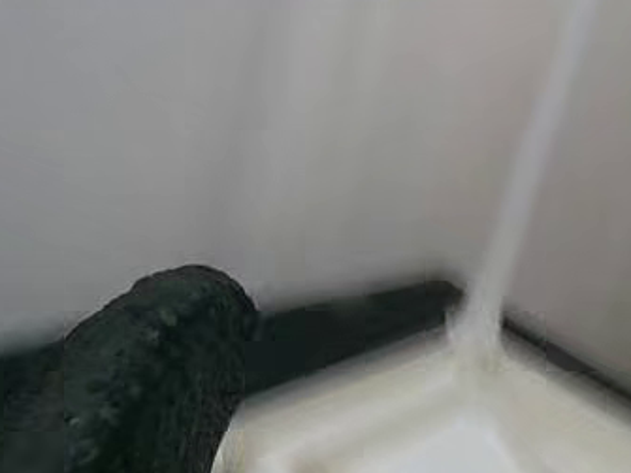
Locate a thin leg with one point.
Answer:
(528, 164)

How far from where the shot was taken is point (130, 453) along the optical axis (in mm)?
69

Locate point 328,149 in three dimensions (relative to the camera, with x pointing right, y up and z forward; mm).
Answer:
(12, 75, 676)

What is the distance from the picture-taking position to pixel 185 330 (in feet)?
0.269

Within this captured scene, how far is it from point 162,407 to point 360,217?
2.207 feet

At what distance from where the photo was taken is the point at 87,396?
71 mm

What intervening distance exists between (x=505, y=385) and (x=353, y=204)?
236mm

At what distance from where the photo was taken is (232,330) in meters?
0.095

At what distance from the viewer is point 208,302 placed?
89mm

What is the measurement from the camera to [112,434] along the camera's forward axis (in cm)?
6.8

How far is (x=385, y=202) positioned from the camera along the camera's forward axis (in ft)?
2.483

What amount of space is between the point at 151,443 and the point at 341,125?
2.015 feet

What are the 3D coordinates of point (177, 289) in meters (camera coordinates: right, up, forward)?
(-0.015, -0.006, 0.089)

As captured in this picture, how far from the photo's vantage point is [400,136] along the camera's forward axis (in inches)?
28.71
